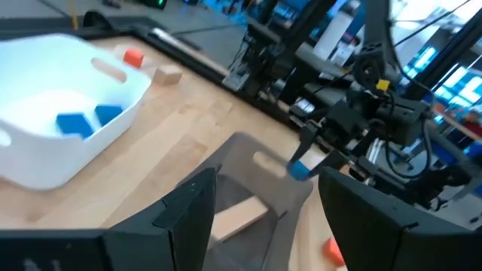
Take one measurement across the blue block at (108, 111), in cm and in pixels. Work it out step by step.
Real size ≈ 3.4 cm
Edge pixels: (97, 117), (119, 106)
Size in pixels = sqrt((119 - 97)^2 + (117 - 106)^2) = 25 px
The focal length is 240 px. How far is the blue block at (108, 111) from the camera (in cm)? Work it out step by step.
Depth = focal length * real size / size in pixels = 240 * 3.4 / 25 = 32.6 cm
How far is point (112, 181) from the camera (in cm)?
28.9
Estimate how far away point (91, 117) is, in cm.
35.0
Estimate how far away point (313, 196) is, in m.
0.482
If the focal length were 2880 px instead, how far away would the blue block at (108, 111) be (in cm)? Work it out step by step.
Depth = focal length * real size / size in pixels = 2880 * 3.4 / 25 = 391.7 cm
